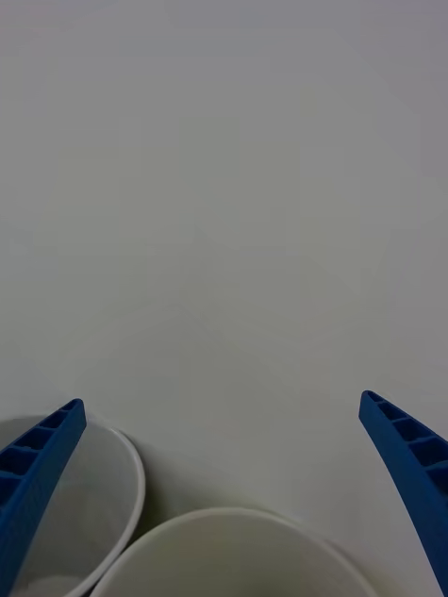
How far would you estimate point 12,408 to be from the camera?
0.446 m

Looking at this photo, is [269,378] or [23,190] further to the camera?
[23,190]

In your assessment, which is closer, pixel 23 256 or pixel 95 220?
pixel 95 220

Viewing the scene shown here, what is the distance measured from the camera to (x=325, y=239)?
0.837 ft

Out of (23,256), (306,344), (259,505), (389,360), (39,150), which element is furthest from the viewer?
(23,256)

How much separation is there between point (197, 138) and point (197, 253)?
0.088m

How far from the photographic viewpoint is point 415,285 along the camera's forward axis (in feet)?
0.753

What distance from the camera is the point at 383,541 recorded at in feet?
0.877

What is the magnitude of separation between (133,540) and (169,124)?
0.364 m

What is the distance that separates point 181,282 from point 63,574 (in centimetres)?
30.9

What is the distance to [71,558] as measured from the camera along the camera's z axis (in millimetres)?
357

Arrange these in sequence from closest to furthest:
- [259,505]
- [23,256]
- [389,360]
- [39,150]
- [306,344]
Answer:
[389,360] < [306,344] < [259,505] < [39,150] < [23,256]

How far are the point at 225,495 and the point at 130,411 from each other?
4.66 inches

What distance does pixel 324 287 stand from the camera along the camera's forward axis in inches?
10.18

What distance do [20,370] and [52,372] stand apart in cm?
5.6

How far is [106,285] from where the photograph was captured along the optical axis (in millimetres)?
341

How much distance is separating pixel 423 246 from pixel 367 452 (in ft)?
0.479

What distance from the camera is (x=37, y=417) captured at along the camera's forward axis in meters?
0.378

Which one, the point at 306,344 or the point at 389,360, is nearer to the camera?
the point at 389,360

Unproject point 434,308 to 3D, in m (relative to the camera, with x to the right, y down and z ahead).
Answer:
(0.129, 0.006, 0.227)

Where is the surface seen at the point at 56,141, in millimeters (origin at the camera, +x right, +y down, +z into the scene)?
(-155, -144, 338)

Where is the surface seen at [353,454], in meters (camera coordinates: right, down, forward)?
(0.093, 0.112, 0.266)

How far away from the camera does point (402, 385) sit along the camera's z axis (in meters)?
0.242
